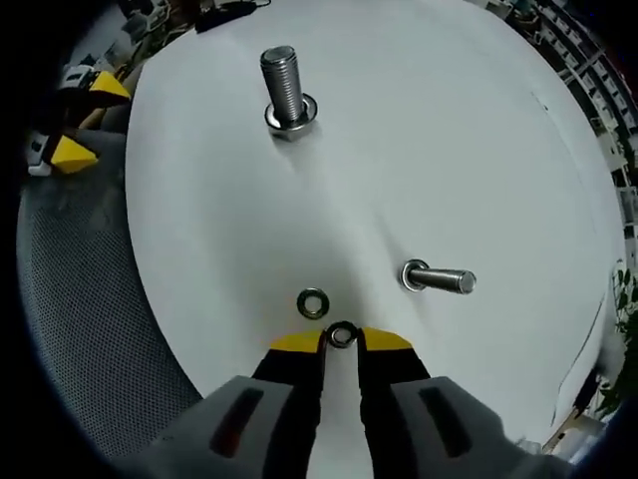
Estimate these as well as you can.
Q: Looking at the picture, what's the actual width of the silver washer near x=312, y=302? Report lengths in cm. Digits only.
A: 2.0
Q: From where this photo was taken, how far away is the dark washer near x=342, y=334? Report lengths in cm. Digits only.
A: 12.1
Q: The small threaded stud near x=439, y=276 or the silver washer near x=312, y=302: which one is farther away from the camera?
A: silver washer
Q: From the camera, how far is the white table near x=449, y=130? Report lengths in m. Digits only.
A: 0.140
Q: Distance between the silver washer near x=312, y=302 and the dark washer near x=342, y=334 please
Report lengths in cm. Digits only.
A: 2.8
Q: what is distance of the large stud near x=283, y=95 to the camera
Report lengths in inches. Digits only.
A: 3.9
